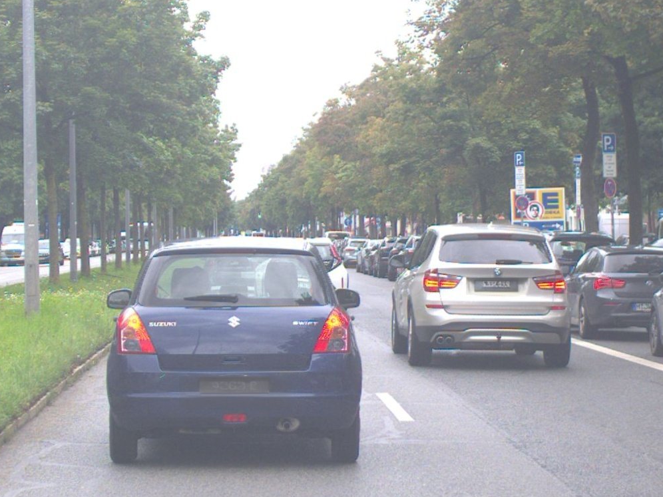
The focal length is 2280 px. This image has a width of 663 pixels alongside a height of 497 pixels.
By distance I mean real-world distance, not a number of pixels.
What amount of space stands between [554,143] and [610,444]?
5509 cm

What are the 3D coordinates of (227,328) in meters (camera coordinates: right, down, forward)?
(-0.65, 0.49, 14.12)

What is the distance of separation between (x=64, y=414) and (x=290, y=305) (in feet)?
17.5

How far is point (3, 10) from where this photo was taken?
49859 mm

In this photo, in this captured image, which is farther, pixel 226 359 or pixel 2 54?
pixel 2 54

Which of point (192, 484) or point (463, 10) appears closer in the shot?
point (192, 484)

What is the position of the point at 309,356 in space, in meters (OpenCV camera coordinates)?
(-0.14, 0.66, 14.08)

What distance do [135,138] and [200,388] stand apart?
47646 millimetres

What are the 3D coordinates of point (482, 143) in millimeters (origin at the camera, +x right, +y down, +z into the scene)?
(4832, -3347, 73036)

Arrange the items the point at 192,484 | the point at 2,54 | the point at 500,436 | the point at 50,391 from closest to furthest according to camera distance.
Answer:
1. the point at 192,484
2. the point at 500,436
3. the point at 50,391
4. the point at 2,54

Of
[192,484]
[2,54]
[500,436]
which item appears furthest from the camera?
[2,54]

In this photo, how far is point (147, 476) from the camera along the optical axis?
14.2m

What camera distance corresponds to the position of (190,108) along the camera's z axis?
53.3 meters

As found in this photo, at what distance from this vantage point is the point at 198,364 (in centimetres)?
1405

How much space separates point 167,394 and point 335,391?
1.03 m

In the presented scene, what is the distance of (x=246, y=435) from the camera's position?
13974 millimetres

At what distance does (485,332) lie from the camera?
985 inches

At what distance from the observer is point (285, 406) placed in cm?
1398

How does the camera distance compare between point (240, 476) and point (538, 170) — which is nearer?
point (240, 476)

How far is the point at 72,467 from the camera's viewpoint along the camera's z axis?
14767 mm

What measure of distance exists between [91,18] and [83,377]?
33246mm

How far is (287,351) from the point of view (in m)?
14.1

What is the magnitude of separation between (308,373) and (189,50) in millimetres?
38520
